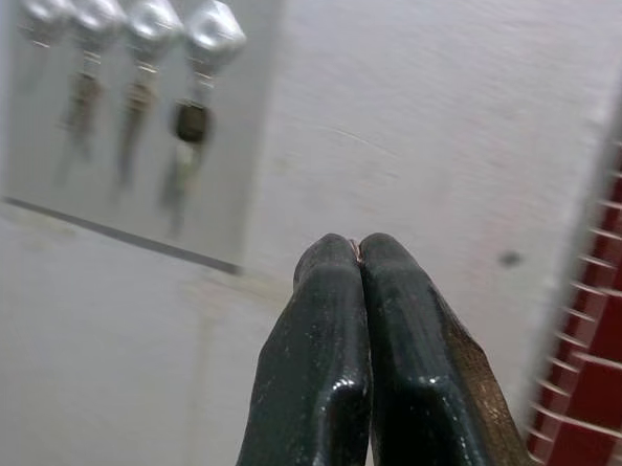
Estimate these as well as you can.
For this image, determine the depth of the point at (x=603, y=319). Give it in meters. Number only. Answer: 0.30
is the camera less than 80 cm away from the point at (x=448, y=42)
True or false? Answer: true
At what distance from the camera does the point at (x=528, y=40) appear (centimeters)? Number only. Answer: 31
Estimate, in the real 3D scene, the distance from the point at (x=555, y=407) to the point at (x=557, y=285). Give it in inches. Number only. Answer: 4
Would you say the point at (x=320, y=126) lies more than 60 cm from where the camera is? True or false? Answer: false
